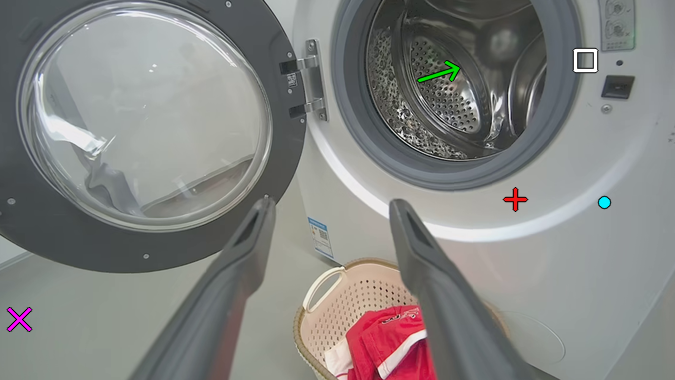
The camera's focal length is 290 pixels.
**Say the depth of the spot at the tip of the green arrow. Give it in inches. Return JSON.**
{"value_in": 26.8}

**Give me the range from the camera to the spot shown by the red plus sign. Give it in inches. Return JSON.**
{"value_in": 15.2}

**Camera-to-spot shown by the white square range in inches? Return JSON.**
{"value_in": 10.8}

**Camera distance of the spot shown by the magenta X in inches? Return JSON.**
{"value_in": 27.1}

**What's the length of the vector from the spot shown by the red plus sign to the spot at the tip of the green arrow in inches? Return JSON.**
{"value_in": 16.4}

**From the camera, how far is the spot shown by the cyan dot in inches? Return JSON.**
{"value_in": 12.1}

